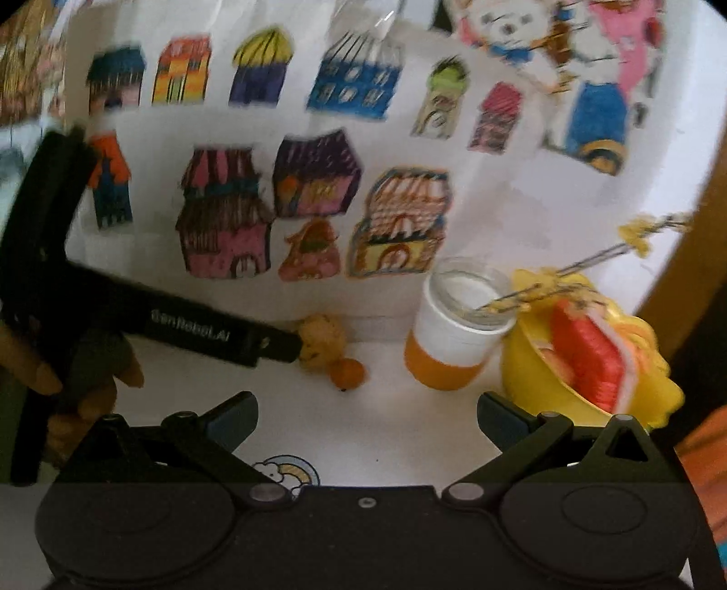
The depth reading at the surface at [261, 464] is 23.3 cm.
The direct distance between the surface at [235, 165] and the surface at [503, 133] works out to 20.7 cm.
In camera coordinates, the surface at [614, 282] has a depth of 37.4 cm.
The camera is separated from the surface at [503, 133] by 23.3 cm.
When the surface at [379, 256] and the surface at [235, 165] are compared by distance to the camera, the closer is the surface at [235, 165].
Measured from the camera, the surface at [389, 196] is 25.0 cm away.
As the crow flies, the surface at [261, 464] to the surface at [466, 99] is 31.7 cm.
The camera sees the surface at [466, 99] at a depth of 20.9 cm.
